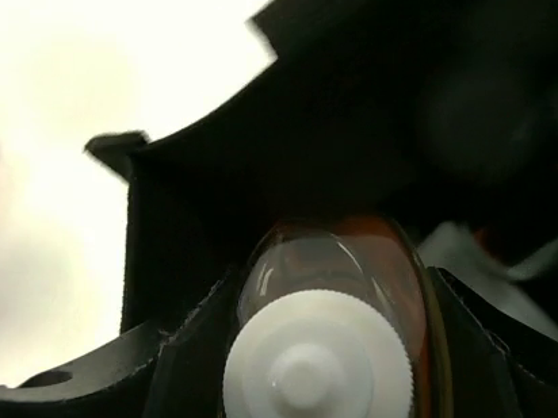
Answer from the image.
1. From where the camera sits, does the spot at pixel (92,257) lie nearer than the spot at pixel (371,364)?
No
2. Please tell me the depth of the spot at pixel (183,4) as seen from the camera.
512 mm
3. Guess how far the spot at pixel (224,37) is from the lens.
488 mm
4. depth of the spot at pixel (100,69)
535 mm
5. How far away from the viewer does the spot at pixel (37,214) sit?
534 mm
